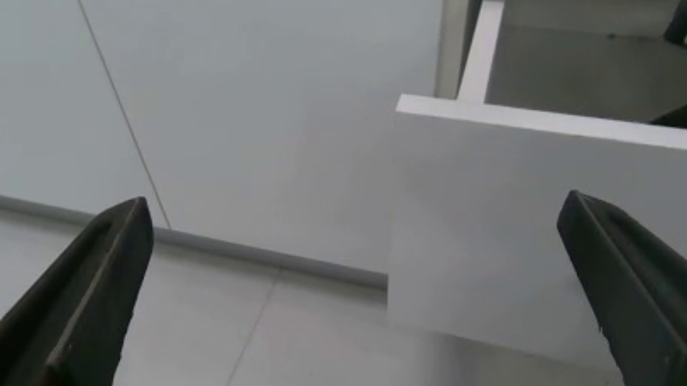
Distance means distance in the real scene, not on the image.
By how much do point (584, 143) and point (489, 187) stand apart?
2.31 inches

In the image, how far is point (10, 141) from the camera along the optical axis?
778 millimetres

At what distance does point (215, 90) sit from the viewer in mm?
623

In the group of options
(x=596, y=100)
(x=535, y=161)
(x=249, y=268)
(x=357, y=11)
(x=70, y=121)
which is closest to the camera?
(x=535, y=161)

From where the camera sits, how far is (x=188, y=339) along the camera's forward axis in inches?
31.60

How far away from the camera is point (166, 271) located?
89.1cm

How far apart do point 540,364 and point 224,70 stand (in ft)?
1.842

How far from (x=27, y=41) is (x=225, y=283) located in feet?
1.416

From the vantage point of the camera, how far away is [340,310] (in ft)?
2.722

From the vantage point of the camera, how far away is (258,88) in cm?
60.7

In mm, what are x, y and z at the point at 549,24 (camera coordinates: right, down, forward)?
(244, -201, 696)

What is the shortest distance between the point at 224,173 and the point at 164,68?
149 mm

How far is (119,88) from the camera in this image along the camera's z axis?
2.164 feet

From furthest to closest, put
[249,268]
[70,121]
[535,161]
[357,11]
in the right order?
[249,268]
[70,121]
[357,11]
[535,161]

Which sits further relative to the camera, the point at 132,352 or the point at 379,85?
the point at 132,352

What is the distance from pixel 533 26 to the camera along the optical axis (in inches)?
27.67

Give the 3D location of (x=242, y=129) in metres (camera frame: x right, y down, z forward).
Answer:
(-0.120, -0.074, 0.651)

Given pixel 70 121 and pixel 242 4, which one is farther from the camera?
pixel 70 121

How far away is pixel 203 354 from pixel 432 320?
0.454 m

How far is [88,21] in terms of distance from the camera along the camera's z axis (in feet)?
1.989

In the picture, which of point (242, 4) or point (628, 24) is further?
point (628, 24)

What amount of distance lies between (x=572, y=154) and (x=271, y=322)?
600 mm

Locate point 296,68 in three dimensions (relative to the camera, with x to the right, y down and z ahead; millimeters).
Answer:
(-50, -126, 578)
